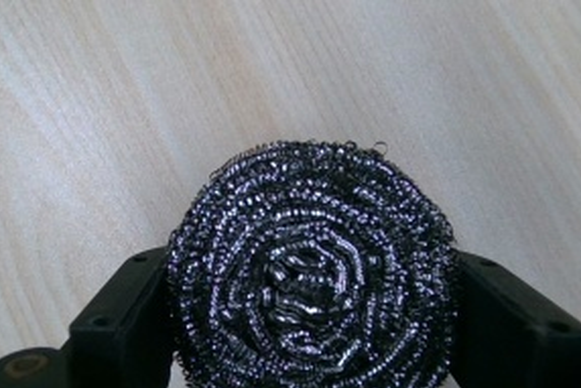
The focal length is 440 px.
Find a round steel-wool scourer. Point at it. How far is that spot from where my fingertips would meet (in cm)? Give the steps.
Where the fingertips would meet: pixel (298, 269), depth: about 11.2 cm
Round steel-wool scourer: pixel (313, 259), depth: about 6.9 cm
Ahead = object depth - fingertip depth = 6.9 - 11.2 = -4.3 cm
Right of the fingertips: about -0.1 cm
Down from the fingertips: about -0.4 cm
Total distance = sqrt(ahead^2 + right^2 + down^2) = sqrt((-4.3)^2 + (-0.1)^2 + (-0.4)^2) = 4.3 cm
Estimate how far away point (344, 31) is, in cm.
11.6
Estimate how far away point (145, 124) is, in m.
0.118
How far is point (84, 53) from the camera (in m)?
0.118
